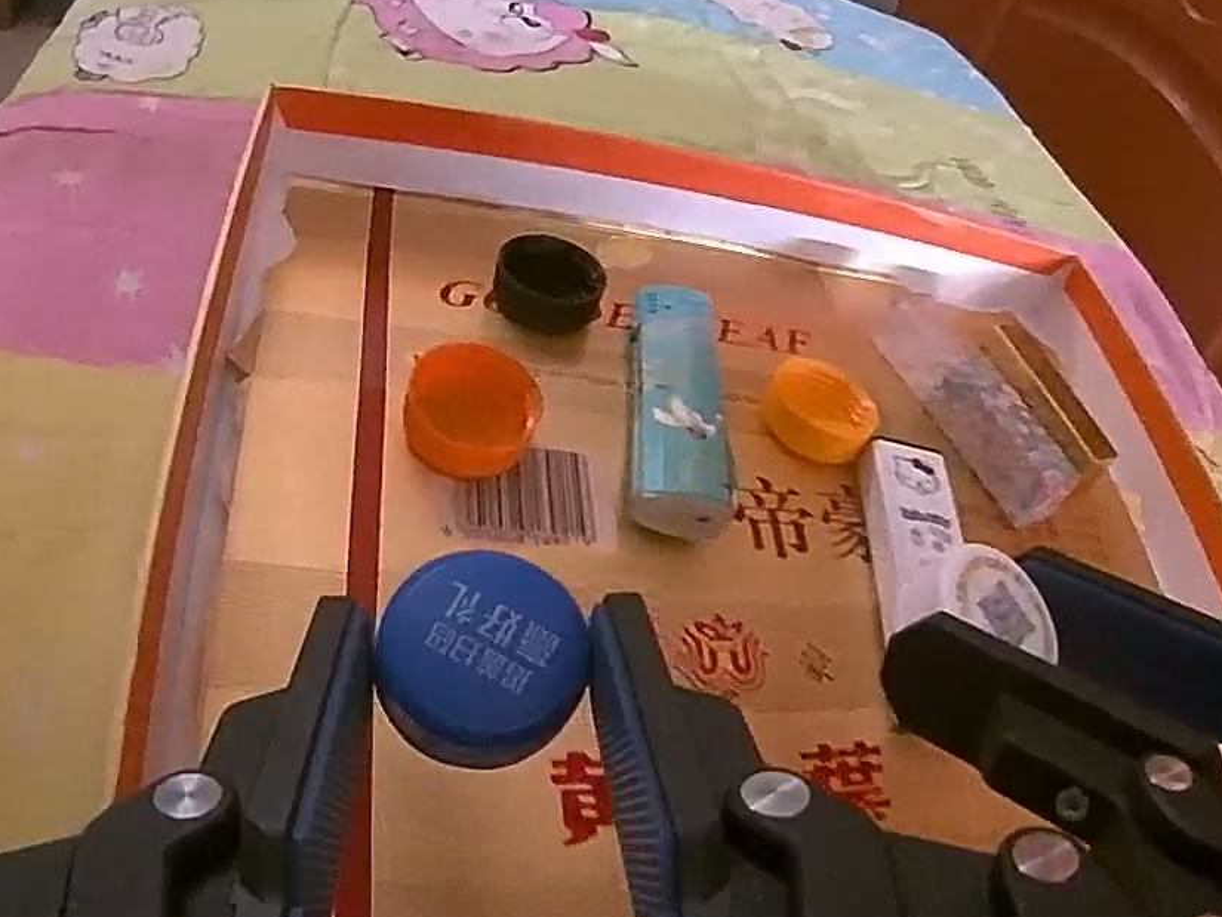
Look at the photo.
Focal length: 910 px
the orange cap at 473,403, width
Maybe 1.2 in.
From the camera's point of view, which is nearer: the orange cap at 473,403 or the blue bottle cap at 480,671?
The blue bottle cap is closer.
